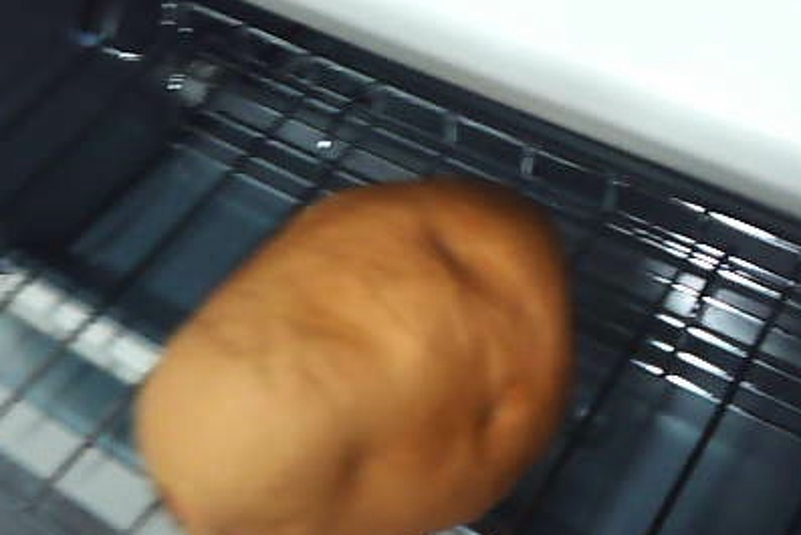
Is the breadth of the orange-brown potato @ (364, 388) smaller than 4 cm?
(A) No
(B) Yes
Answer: (A) No
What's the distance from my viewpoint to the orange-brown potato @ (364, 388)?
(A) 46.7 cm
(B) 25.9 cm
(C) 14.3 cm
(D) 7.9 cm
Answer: (C) 14.3 cm
